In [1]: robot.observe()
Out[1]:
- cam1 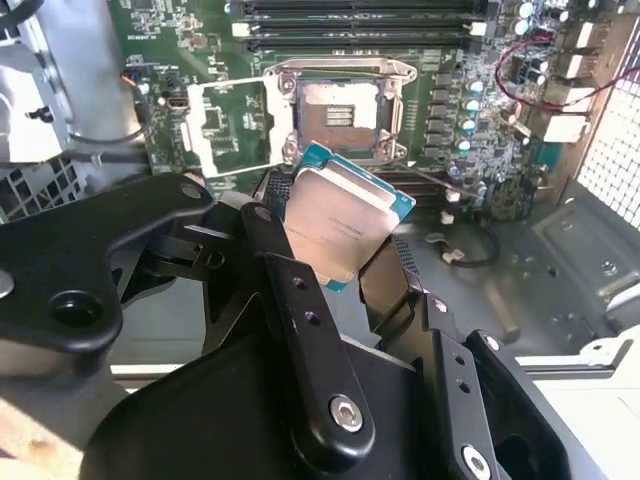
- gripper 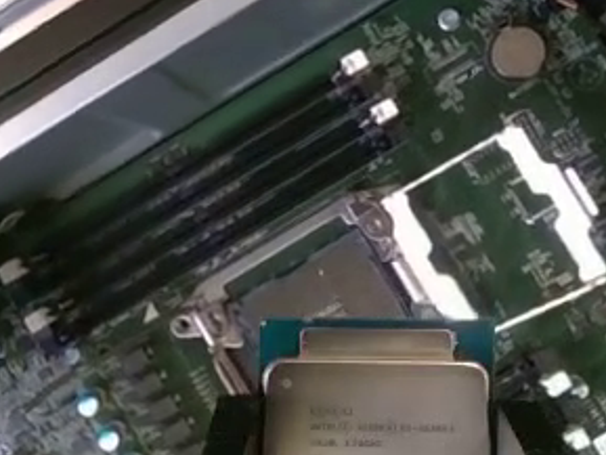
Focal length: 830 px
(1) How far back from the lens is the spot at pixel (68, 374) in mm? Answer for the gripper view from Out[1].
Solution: 322 mm
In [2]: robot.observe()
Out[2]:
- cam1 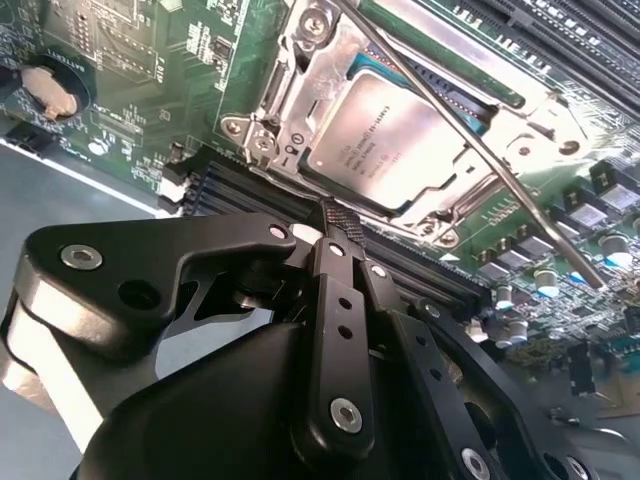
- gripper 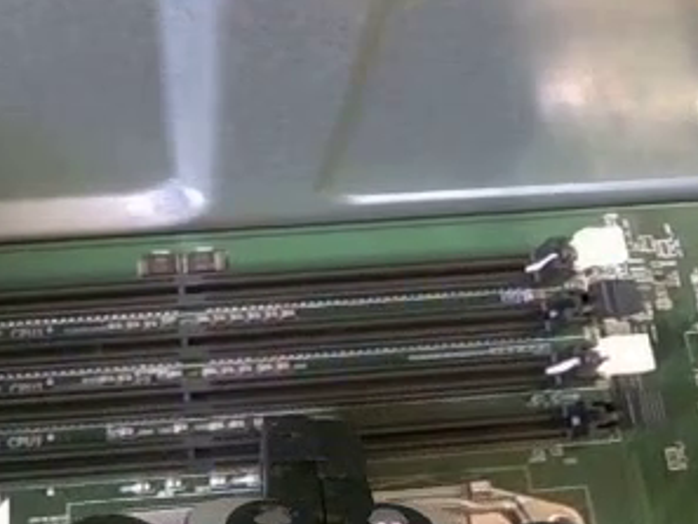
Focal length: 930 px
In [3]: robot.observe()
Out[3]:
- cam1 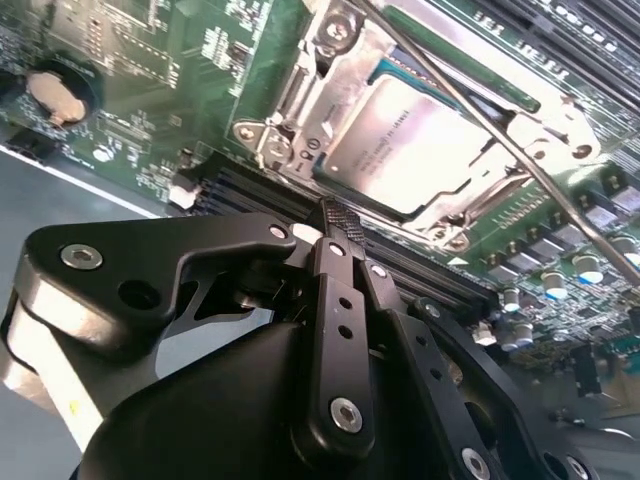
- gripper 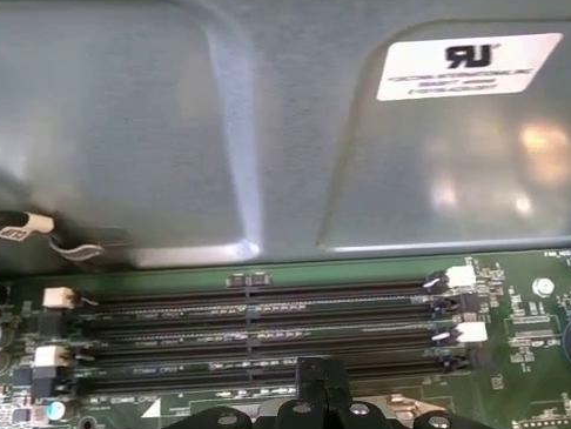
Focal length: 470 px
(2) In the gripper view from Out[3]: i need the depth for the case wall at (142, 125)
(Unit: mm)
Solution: 104 mm
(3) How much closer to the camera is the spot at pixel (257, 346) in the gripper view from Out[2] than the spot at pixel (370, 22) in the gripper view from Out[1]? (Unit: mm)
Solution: 125 mm
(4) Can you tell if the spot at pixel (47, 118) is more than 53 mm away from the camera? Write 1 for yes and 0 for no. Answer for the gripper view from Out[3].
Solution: 1
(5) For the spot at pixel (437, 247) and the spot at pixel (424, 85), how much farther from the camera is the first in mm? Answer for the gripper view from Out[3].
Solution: 92 mm
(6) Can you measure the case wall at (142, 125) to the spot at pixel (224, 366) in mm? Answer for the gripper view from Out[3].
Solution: 101 mm
